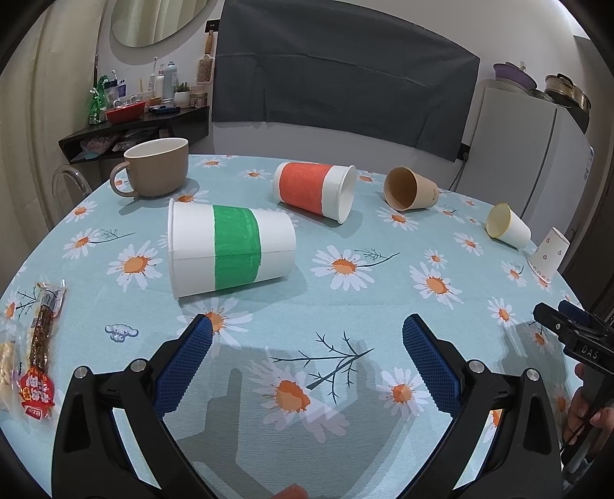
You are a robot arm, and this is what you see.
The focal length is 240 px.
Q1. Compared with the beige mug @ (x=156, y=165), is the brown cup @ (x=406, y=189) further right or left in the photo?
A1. right

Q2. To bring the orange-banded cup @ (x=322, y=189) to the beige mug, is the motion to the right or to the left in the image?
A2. left

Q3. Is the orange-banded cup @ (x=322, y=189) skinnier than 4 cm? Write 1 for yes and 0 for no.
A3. 0

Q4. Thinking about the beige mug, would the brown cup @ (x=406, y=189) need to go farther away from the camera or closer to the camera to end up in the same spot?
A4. closer

